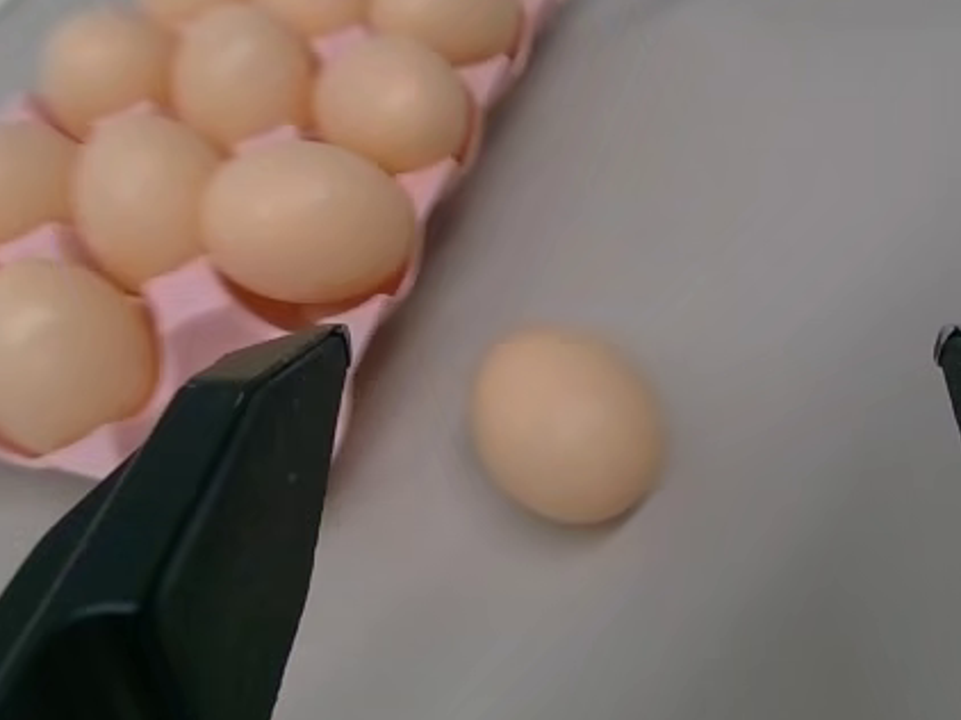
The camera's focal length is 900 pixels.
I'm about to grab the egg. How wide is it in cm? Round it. 4
